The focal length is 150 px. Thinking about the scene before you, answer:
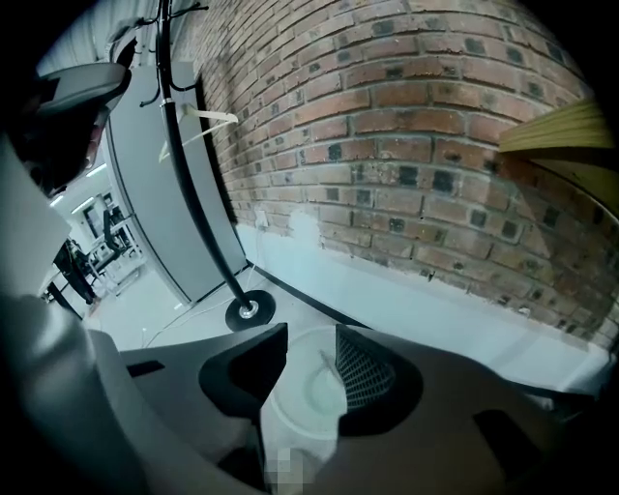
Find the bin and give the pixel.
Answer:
[308, 393]

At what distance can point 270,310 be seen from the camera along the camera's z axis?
72.7 centimetres

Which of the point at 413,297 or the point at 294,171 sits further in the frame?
the point at 294,171

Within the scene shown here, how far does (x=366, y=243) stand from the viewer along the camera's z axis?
42.0cm

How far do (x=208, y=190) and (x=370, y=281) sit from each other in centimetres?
98.7

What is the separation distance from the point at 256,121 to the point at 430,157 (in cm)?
57.0

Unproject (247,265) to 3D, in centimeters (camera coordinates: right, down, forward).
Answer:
(-48.7, 10.4, 109.7)

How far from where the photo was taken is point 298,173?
0.444 m

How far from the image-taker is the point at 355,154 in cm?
30.5

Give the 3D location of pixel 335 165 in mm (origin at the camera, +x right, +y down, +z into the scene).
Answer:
(70, -232, 355)

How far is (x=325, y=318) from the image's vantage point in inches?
26.34

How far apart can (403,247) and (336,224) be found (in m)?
0.212

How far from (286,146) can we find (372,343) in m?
0.533

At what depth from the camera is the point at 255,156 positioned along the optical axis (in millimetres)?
522

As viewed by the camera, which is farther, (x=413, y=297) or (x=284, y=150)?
(x=284, y=150)

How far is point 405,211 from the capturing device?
0.302m

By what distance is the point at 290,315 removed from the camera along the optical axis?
0.708m

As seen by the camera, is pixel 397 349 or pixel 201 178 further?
pixel 201 178
